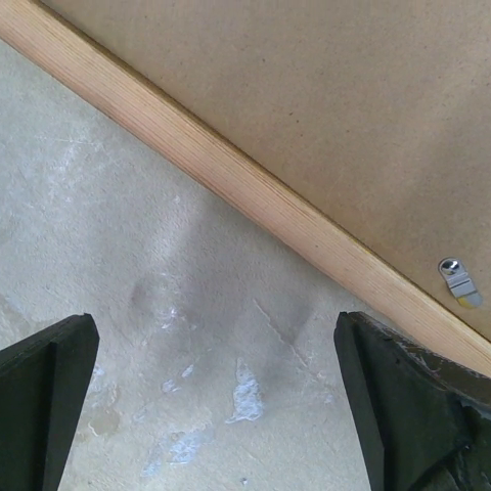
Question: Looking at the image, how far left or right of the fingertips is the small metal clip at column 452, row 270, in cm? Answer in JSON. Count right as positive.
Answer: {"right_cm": 8.4}

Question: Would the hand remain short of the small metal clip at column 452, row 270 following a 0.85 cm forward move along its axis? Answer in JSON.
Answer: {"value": true}

